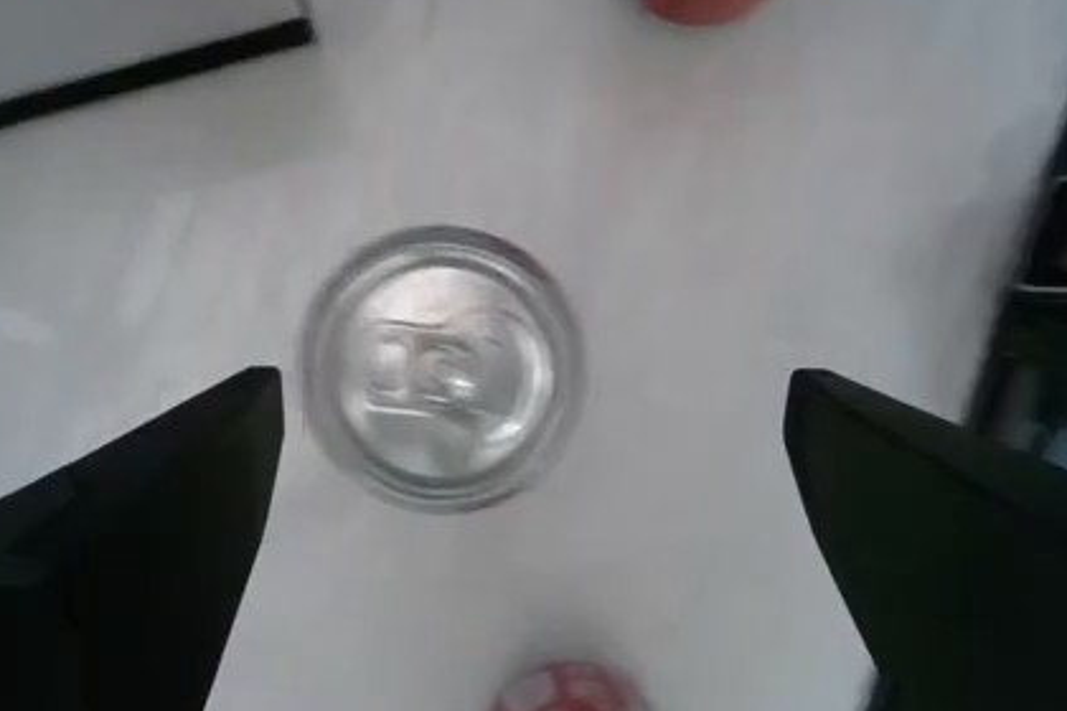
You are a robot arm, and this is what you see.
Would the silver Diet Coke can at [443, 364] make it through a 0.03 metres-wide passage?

no

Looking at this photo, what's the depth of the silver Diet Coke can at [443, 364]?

17.1 centimetres

